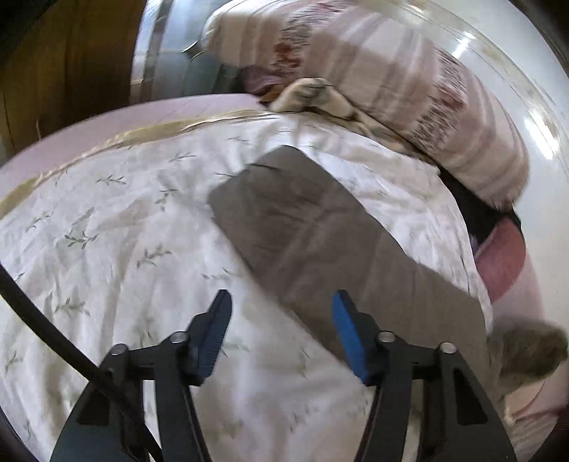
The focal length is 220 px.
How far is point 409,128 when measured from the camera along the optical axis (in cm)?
30.4

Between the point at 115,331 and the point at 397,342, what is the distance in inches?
6.22

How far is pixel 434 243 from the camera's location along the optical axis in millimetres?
316

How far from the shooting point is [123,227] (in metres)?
0.137

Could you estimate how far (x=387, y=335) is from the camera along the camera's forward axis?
7.5cm

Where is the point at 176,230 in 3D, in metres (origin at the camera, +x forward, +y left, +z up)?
(0.161, 0.085, 0.006)

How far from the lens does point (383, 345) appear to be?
69 millimetres

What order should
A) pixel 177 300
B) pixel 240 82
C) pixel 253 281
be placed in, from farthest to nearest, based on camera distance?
pixel 240 82 > pixel 253 281 > pixel 177 300

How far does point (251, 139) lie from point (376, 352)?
268mm

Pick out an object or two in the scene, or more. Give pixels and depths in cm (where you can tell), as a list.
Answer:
- black cable [46, 326]
- white leaf-print sheet [106, 248]: 12.3 cm

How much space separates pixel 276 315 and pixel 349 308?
82mm

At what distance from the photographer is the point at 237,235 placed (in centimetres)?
18.3

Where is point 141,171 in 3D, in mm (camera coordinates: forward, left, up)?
(166, 132, 62)

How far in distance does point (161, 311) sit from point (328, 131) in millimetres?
348

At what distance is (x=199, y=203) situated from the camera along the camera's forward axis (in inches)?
7.27

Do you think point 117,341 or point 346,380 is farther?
point 346,380

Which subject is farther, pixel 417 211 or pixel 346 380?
pixel 417 211

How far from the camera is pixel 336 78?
11.63 inches
